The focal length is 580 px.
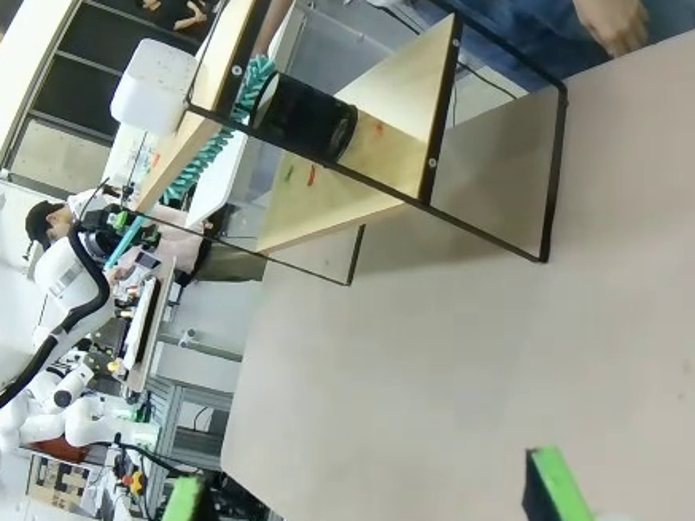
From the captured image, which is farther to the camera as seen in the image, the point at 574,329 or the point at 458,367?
the point at 458,367

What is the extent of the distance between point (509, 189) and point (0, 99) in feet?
16.95

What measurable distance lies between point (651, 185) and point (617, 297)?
0.10m

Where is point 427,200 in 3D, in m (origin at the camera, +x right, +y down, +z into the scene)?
(0.065, -0.049, 0.467)

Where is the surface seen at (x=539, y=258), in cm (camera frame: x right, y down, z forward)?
(18.6, -0.4, 53.6)

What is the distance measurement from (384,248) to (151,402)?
2.31 meters

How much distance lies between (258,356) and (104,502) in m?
2.10

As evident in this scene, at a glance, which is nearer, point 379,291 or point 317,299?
point 379,291

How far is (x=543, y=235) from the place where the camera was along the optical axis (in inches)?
21.34

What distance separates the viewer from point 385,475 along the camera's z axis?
25.59 inches

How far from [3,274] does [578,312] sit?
5.32m

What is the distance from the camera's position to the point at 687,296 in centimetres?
38.4

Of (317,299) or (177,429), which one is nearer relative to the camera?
(317,299)

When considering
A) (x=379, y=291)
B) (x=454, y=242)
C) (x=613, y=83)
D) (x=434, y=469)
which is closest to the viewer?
(x=613, y=83)

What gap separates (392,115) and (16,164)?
5191mm

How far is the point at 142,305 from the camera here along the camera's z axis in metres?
2.42

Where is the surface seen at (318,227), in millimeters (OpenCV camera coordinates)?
(-31, -36, 625)

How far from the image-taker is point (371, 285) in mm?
823

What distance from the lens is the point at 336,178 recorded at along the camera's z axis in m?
0.63

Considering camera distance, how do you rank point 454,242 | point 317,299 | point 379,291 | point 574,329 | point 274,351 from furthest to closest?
point 274,351 > point 317,299 > point 379,291 > point 454,242 > point 574,329

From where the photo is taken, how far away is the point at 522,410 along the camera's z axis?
49.9 cm

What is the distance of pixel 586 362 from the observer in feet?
1.49

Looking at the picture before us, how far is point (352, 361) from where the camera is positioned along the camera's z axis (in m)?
0.81
